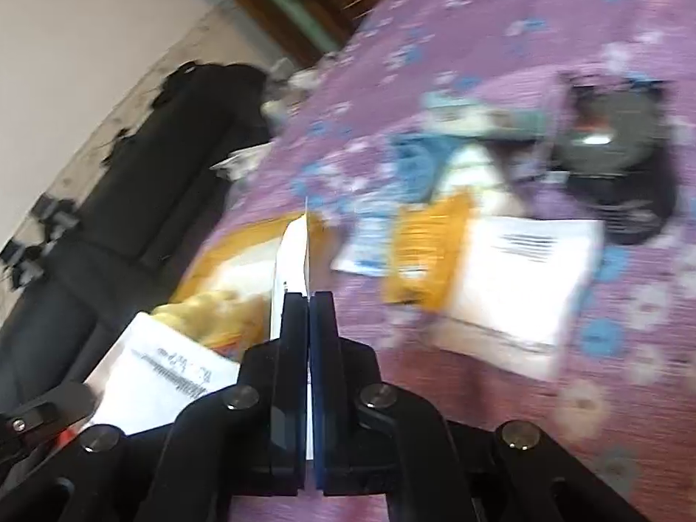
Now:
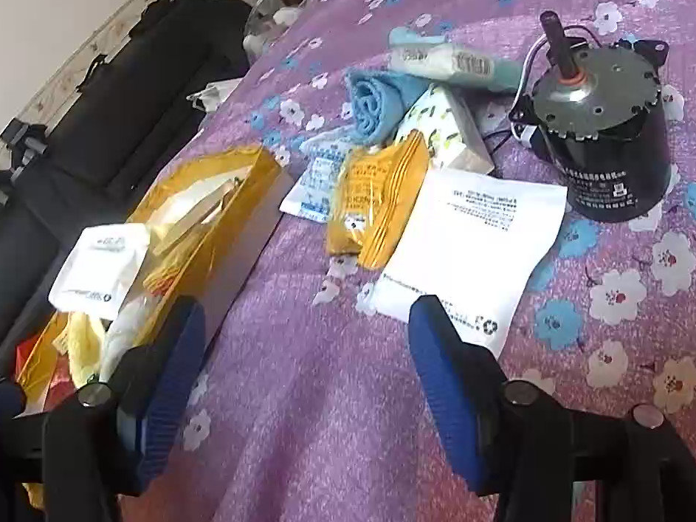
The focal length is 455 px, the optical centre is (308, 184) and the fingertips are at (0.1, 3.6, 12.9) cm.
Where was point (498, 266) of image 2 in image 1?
[546, 295]
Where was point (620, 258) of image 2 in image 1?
[647, 274]
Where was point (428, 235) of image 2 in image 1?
[481, 277]
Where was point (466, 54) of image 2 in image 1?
[496, 111]
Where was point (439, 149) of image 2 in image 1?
[480, 200]
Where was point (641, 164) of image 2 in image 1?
[656, 189]
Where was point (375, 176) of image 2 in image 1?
[431, 229]
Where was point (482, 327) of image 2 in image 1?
[539, 350]
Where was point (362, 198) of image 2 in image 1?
[417, 250]
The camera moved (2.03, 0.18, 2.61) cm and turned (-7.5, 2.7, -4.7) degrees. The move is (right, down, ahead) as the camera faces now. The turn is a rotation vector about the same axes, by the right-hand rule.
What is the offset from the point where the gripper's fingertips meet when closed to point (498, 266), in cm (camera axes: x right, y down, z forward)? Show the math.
Same point in image 1: (546, 295)
Lens distortion: too large to triangulate
Depth ≈ 16.5 cm
Right of the camera ≈ 7.5 cm
Down from the camera ≈ 3.2 cm
From the fingertips = (right, down, depth) - fingertips = (7.5, 3.2, 16.5) - (0.1, 3.6, 12.9) = (7.4, -0.4, 3.6) cm
Would the fingertips close on that exact spot? no
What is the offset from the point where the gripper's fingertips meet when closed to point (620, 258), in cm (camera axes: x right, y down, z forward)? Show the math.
Same point in image 1: (647, 274)
Lens distortion: too large to triangulate
Depth ≈ 15.3 cm
Right of the camera ≈ 12.9 cm
Down from the camera ≈ 3.0 cm
From the fingertips = (right, down, depth) - fingertips = (12.9, 3.0, 15.3) - (0.1, 3.6, 12.9) = (12.8, -0.6, 2.4) cm
Would the fingertips close on that exact spot? no
